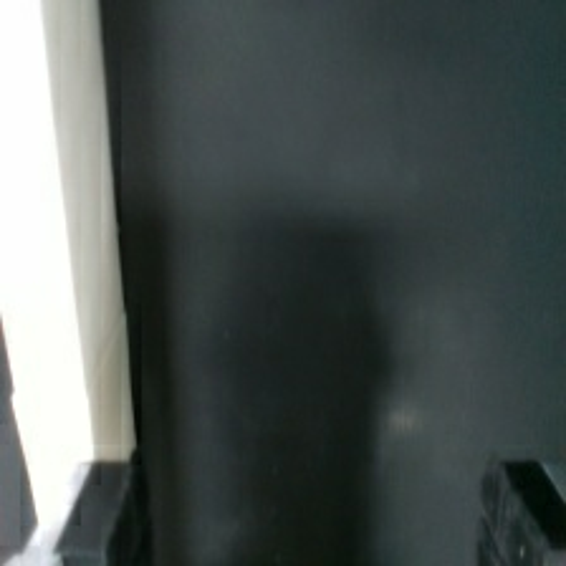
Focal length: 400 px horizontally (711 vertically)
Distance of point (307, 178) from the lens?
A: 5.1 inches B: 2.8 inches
A: 5.1 inches
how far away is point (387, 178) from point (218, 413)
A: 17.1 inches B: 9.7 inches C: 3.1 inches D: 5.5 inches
C: 3.1 inches
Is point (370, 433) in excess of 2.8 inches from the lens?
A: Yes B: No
A: Yes
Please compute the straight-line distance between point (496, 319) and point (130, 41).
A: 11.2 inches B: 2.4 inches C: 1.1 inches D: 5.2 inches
D: 5.2 inches
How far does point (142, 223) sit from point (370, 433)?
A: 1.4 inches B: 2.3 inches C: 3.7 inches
C: 3.7 inches
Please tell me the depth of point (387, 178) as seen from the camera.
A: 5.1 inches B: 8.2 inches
A: 5.1 inches
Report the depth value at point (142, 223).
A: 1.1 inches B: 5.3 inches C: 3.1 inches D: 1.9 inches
B: 5.3 inches
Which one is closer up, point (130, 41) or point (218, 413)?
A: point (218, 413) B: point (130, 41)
B: point (130, 41)
